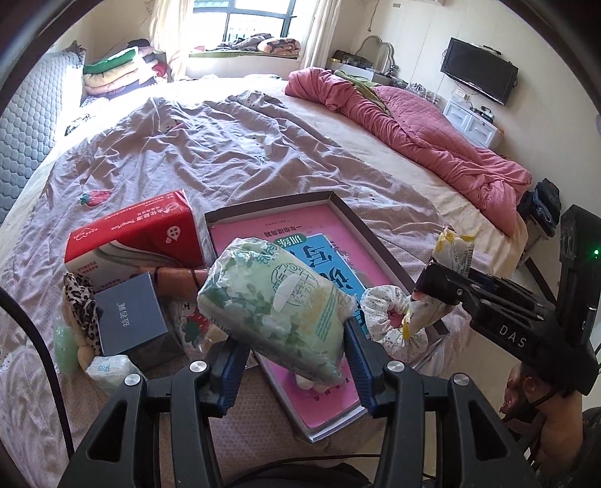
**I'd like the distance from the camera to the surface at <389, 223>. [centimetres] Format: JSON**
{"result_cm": 41.6}

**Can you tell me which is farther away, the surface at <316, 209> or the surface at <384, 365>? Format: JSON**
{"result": "surface at <316, 209>"}

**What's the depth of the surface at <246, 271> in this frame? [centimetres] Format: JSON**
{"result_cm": 10.0}

